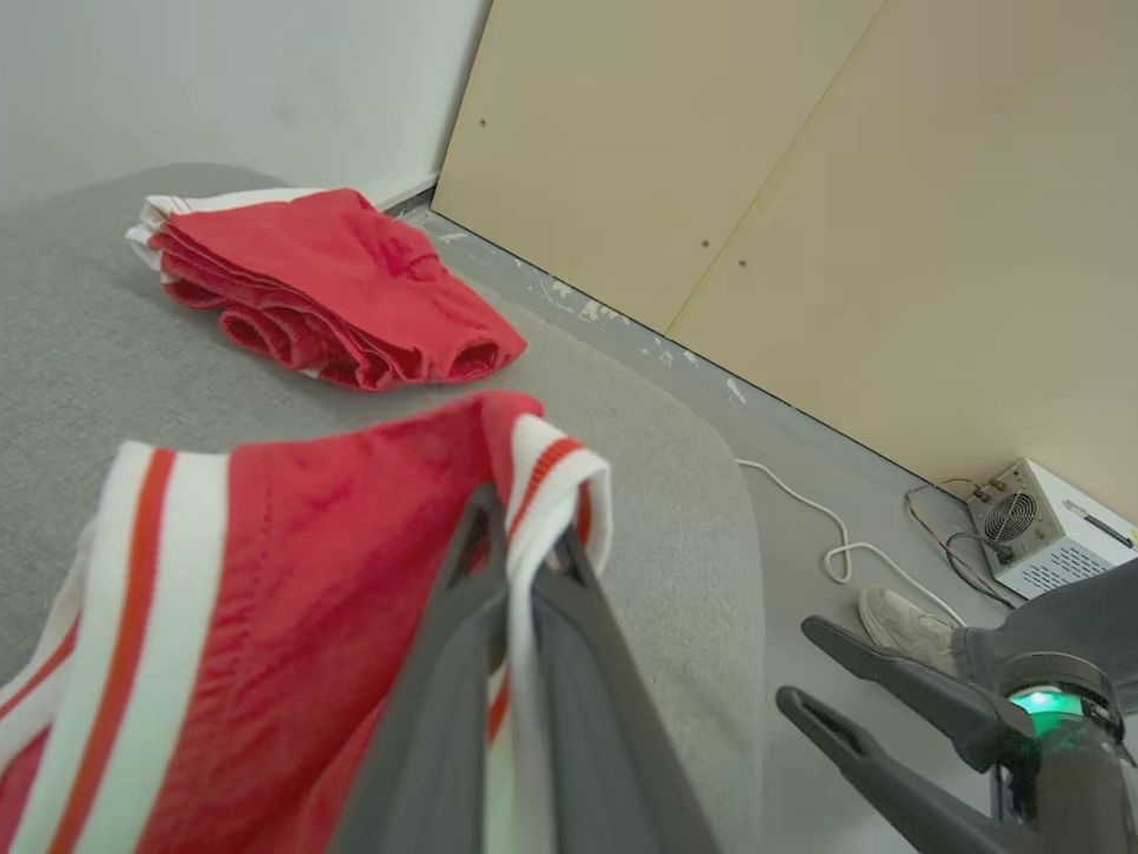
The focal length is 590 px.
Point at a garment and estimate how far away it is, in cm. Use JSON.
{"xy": [340, 300], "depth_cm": 25.6}
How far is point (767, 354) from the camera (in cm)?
127.1
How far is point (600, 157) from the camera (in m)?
1.216
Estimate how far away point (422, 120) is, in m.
1.071
